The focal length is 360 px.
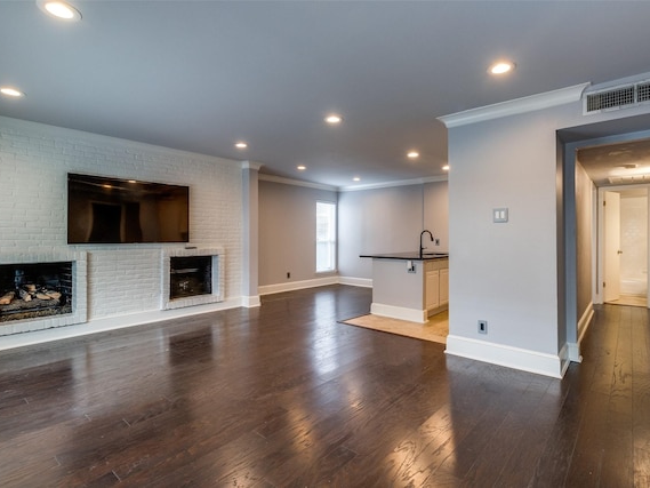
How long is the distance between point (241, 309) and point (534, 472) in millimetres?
4923

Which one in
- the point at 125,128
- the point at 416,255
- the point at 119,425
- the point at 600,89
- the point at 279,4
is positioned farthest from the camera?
the point at 416,255

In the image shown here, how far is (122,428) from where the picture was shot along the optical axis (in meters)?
2.32

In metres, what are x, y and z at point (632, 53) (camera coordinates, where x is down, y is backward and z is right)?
(-1.27, -2.37, 2.05)

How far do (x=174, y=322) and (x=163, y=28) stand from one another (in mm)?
3996

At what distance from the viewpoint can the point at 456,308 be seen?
3.67 m

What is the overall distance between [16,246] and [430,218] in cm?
688

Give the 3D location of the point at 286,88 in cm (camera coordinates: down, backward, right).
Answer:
(-131, -303, -32)

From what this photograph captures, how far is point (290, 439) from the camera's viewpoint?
2165 millimetres

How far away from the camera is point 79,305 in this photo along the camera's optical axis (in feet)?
14.6

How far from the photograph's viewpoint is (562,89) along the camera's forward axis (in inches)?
115

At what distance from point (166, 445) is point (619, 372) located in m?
3.78

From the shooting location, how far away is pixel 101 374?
3.23 meters

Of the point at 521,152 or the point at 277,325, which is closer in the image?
the point at 521,152

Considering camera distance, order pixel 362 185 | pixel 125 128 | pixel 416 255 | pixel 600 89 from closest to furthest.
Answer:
1. pixel 600 89
2. pixel 125 128
3. pixel 416 255
4. pixel 362 185

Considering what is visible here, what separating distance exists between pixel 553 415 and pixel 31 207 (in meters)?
5.43

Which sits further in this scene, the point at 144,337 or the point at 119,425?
the point at 144,337

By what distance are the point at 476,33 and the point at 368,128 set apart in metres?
2.01

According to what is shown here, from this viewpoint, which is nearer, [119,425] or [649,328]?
[119,425]

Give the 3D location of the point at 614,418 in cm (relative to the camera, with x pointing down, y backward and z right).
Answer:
(118, -239, 195)

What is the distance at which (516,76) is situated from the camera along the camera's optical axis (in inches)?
107

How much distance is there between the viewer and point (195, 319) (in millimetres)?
5353

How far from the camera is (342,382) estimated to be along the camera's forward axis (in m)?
3.01
